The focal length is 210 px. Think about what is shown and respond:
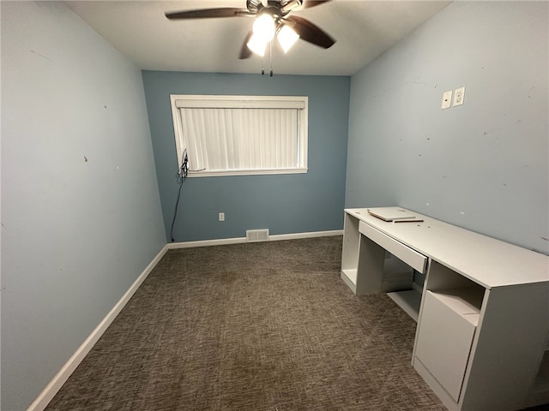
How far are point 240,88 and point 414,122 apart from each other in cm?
204

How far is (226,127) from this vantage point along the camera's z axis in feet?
9.34

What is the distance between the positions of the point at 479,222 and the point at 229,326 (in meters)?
1.95

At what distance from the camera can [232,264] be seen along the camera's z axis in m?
2.60

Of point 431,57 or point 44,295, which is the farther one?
point 431,57

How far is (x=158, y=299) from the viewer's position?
2002 mm

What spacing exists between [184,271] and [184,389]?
1.39m

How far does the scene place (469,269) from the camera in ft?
3.23

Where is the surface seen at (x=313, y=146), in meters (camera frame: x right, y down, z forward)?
(0.57, -0.85, 3.07)

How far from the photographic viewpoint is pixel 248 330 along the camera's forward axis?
63.9 inches

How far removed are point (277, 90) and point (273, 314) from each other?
2676 millimetres

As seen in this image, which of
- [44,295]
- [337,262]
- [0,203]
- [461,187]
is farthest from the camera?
[337,262]

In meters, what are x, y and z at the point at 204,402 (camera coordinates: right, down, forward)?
(-0.38, 1.08, 1.15)

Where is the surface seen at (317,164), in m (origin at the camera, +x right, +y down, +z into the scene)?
(0.64, -0.61, 3.14)

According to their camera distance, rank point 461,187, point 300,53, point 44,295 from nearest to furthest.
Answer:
point 44,295
point 461,187
point 300,53

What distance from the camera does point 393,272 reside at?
2.07m

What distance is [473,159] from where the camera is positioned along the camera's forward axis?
1.45 m

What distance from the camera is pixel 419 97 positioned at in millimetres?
1845

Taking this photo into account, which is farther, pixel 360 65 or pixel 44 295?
pixel 360 65

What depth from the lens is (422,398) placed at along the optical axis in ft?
3.78

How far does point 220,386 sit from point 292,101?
3.02 metres

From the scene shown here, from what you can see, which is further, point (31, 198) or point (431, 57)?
point (431, 57)

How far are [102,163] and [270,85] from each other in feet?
6.99
